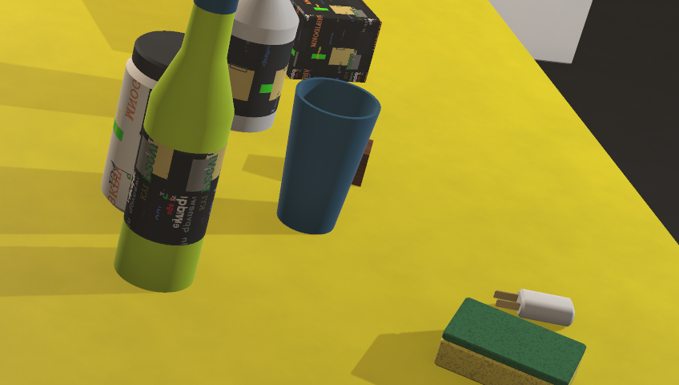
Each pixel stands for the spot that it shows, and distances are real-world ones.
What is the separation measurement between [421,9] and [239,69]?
432mm

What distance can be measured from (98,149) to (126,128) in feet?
0.383

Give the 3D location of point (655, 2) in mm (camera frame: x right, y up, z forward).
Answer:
(726, 437, 4131)

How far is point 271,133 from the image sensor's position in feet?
5.113

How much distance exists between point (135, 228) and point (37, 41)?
39.0 centimetres

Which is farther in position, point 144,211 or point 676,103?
point 676,103

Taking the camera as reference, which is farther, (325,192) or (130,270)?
(325,192)

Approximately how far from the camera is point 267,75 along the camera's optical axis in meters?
1.526

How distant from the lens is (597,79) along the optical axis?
3.626 m

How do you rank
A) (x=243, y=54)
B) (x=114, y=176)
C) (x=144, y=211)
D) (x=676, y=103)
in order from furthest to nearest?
(x=676, y=103)
(x=243, y=54)
(x=114, y=176)
(x=144, y=211)

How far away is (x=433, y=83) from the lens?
174.1 cm

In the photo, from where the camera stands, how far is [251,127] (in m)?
1.547

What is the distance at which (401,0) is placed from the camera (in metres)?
1.913

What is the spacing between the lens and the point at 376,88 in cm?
169.6

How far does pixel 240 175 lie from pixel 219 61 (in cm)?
26.3

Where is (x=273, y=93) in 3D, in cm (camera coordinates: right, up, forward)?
(-5.7, 8.5, 154.3)

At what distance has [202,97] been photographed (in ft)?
4.018
